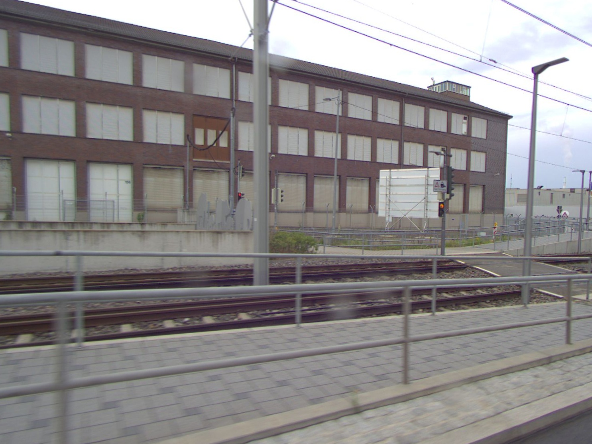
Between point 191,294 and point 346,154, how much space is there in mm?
36151

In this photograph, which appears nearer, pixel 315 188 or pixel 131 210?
pixel 131 210

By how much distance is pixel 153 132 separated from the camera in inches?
1331

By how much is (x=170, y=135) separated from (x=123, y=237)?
81.0 feet

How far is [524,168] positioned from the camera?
296 inches

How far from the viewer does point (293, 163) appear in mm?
39753

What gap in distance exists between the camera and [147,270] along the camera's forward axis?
10482 millimetres

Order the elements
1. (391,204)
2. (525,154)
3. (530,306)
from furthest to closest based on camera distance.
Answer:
(391,204), (525,154), (530,306)

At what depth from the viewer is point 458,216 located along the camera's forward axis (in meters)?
43.7

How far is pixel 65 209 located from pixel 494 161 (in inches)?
2069

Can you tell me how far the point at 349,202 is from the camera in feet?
143

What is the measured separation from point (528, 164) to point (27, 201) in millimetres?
33706

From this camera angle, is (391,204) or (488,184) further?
(488,184)

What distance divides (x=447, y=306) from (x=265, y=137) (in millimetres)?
5259

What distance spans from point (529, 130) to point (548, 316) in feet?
11.5

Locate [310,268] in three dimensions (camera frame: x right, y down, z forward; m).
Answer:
(0.48, 1.44, 12.61)

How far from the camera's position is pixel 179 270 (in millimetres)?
10809

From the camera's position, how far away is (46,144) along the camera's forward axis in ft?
99.9

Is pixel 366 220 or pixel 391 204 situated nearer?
pixel 391 204

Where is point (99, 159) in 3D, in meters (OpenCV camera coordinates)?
(-15.60, -4.80, 32.11)

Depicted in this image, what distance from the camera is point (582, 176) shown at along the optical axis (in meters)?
27.1

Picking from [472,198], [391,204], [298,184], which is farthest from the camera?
[472,198]

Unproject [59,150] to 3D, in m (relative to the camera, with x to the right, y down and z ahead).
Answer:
(-18.00, -5.23, 30.88)
